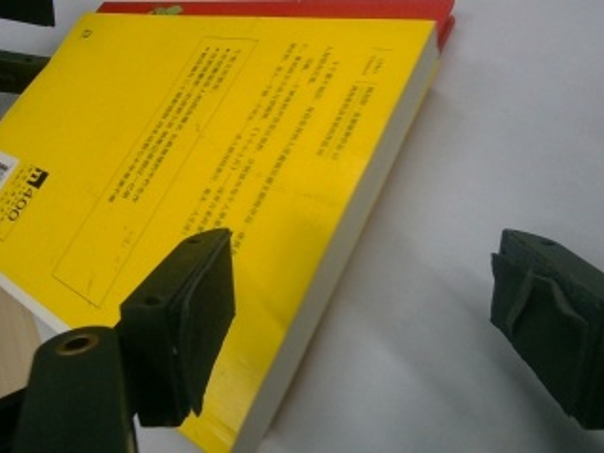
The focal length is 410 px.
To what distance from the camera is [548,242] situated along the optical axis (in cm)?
8.4

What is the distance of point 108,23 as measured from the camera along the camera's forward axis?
0.758ft

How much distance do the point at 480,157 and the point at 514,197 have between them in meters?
0.02

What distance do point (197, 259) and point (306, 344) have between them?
6.0 centimetres

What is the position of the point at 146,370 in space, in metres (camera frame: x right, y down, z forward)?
(-0.025, 0.024, 0.068)

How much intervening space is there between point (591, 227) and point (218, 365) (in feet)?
0.38

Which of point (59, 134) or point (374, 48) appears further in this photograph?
point (59, 134)

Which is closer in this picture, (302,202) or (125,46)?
(302,202)

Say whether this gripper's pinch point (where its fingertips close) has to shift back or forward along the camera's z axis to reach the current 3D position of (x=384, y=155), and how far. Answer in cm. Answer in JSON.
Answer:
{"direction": "forward", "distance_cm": 2.4}

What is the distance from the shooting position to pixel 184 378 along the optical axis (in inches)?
2.75

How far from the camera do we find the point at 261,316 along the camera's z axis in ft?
0.41

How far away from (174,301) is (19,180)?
18.1cm

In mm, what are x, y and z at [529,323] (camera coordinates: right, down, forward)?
(46, 20, 80)

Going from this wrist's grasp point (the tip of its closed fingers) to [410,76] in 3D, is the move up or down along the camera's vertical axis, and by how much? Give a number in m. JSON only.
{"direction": "up", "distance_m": 0.057}

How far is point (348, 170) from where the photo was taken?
5.13 inches

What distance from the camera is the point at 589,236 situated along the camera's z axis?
115mm

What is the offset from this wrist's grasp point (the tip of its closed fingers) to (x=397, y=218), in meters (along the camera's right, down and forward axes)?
(0.018, -0.010, 0.031)

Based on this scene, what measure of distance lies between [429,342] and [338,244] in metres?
0.04

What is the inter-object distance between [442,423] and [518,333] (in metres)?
0.04

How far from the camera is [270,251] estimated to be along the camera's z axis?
13.0cm

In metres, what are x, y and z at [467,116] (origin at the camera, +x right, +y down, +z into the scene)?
(0.061, -0.041, 0.148)

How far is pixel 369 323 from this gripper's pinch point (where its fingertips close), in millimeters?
33

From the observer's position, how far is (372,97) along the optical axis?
0.14 metres

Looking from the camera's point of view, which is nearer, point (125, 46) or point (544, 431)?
point (544, 431)

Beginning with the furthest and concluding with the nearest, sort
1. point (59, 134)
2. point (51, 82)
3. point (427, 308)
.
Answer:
point (51, 82)
point (59, 134)
point (427, 308)

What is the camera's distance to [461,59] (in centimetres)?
15.9

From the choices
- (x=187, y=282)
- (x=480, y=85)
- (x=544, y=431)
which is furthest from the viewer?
(x=480, y=85)
